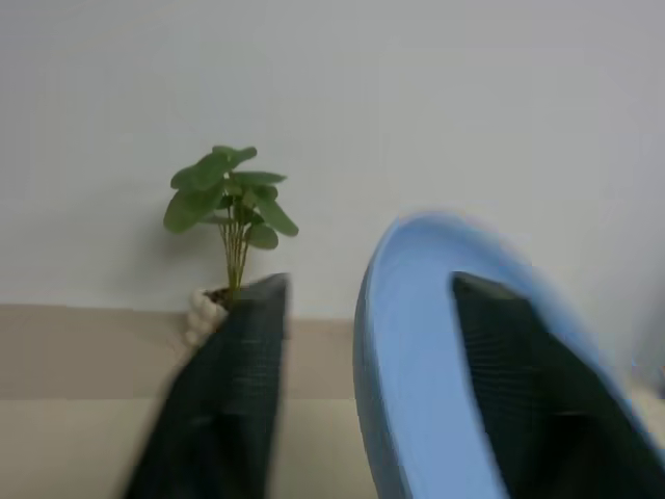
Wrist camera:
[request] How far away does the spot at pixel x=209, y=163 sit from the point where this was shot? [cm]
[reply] 49.3 centimeters
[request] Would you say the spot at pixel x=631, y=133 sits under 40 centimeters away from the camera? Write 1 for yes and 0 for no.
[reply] 0
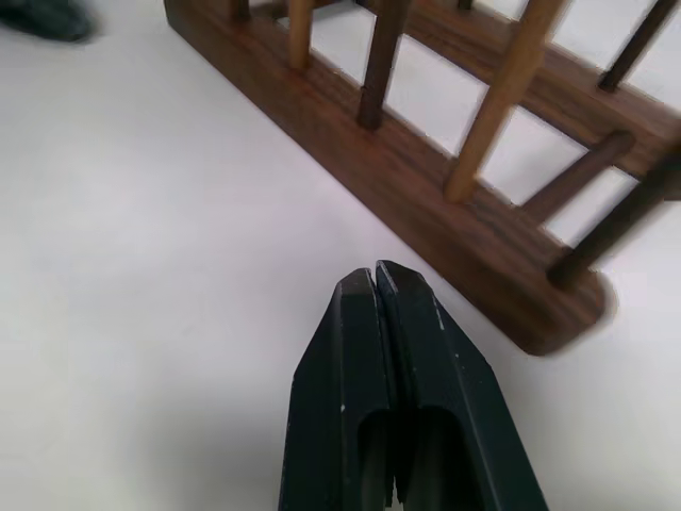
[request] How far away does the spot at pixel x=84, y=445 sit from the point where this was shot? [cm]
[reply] 9.9 centimeters
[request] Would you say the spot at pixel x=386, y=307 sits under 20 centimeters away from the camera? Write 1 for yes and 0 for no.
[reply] 1
